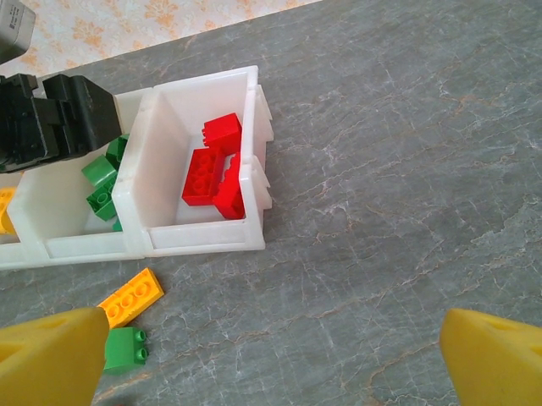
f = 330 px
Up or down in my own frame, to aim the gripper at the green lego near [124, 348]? Down.
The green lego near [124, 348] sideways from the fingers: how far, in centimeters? Left 12.9 centimetres.
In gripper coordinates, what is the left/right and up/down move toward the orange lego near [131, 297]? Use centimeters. Left 13.6 centimetres; down 14.7 centimetres.
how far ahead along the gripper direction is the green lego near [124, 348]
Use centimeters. 12.9 centimetres.
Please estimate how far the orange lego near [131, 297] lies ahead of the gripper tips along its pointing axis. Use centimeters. 17.2 centimetres.
